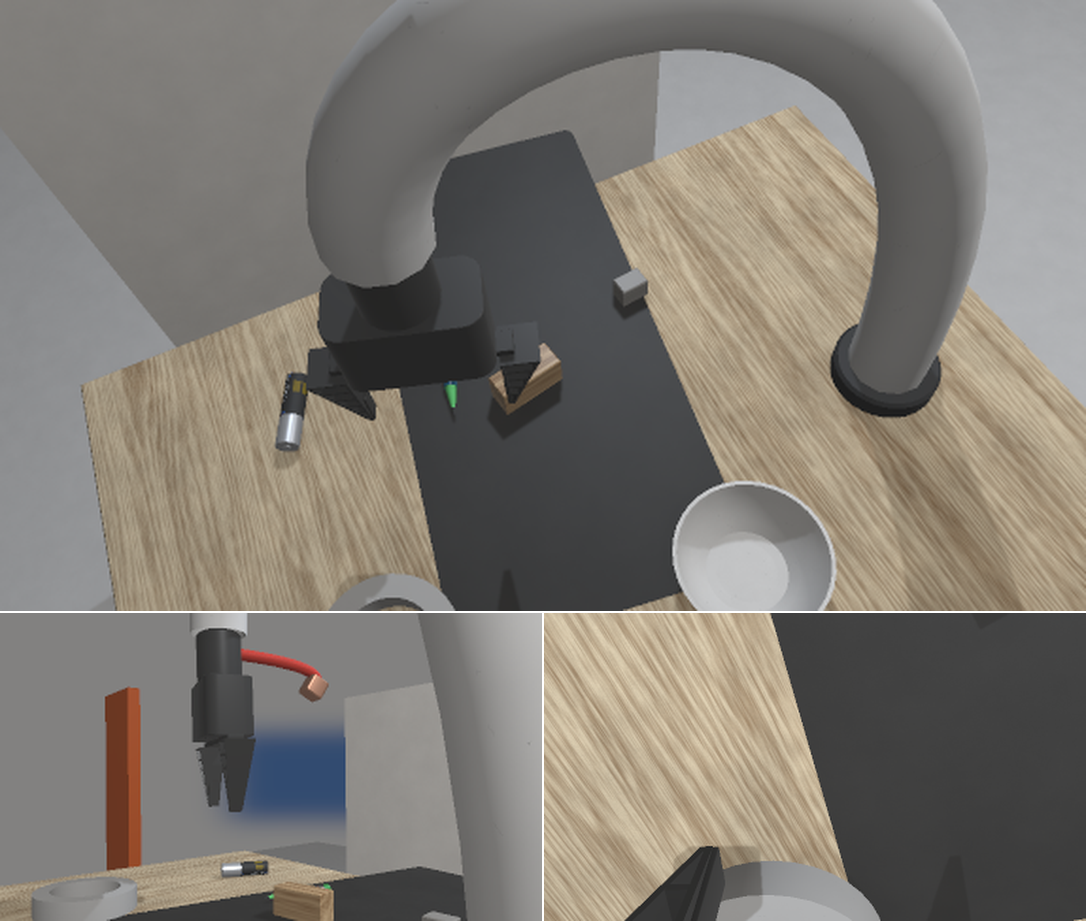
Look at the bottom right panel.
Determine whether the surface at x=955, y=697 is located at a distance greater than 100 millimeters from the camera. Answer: Yes
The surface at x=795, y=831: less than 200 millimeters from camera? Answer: No
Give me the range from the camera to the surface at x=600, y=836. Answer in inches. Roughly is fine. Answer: 13 inches
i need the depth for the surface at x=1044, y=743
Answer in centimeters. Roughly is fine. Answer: 28 centimeters
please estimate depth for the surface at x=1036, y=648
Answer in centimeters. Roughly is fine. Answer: 26 centimeters
